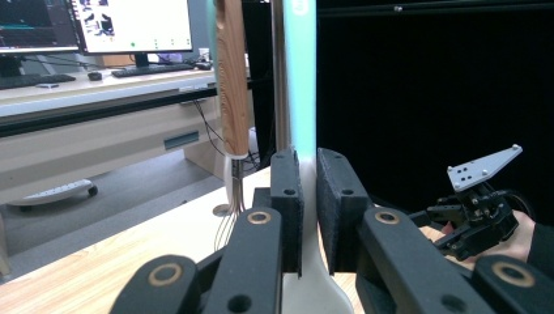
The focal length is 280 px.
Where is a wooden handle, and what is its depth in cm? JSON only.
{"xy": [229, 28], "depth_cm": 17.8}
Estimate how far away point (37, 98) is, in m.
1.091
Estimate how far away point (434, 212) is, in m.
0.418
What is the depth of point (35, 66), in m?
1.607
